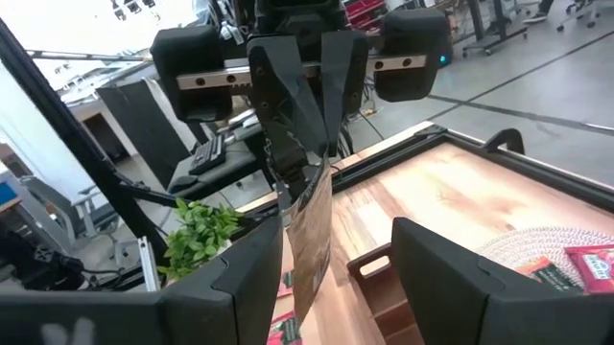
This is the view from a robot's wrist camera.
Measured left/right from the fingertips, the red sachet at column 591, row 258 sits 29.3 cm right.
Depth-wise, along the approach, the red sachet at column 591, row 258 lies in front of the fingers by 18.5 cm.
